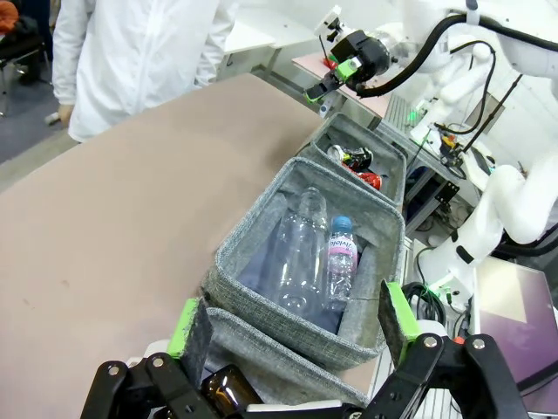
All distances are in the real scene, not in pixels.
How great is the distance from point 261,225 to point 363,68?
305 mm

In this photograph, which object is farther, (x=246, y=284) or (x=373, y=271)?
(x=373, y=271)

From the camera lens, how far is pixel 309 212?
1.850 feet

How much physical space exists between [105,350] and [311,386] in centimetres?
22.9

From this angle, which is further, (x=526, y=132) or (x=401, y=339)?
(x=526, y=132)

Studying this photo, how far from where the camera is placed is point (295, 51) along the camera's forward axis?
3162 millimetres

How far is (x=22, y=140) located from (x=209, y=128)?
1739 millimetres

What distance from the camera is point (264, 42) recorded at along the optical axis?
145.3 centimetres

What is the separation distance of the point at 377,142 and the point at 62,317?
2.595 feet

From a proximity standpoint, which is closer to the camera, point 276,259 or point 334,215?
point 276,259

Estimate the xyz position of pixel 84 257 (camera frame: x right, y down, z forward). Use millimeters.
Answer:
(-248, 55, 348)

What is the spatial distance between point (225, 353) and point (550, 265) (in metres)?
3.260

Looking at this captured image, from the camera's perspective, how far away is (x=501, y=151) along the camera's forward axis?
2674 millimetres

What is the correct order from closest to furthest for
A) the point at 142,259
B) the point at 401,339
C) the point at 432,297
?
1. the point at 401,339
2. the point at 142,259
3. the point at 432,297

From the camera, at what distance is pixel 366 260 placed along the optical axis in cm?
53.7

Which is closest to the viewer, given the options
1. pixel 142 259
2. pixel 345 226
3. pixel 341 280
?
pixel 142 259

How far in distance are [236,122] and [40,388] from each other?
640 mm

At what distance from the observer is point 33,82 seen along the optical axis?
1.848 m

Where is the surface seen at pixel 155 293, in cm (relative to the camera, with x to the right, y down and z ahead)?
(-15.3, 9.8, 36.4)

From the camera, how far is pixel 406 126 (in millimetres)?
1872

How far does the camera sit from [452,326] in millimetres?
722

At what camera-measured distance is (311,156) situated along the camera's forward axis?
1.984ft

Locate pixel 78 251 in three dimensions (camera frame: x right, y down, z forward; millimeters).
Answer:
(-257, 48, 348)
